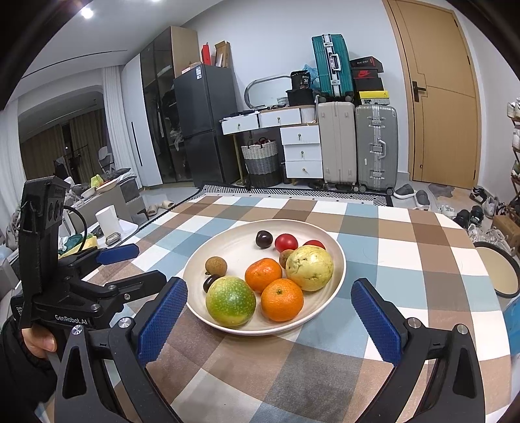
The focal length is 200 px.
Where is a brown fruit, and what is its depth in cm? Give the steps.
Location: (215, 265)
Opposite edges: (205, 264), (227, 268)
Apparent span = √((227 − 205)² + (268 − 264)²) = 22 px
Physical span ≈ 2.8 cm
Distance from the camera = focal length × physical span / apparent span = 200 × 2.8 / 22 = 25.5 cm
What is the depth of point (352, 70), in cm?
118.7
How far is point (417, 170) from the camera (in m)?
1.61
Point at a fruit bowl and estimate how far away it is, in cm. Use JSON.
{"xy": [233, 244], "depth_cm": 30.1}
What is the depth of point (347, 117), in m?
1.31
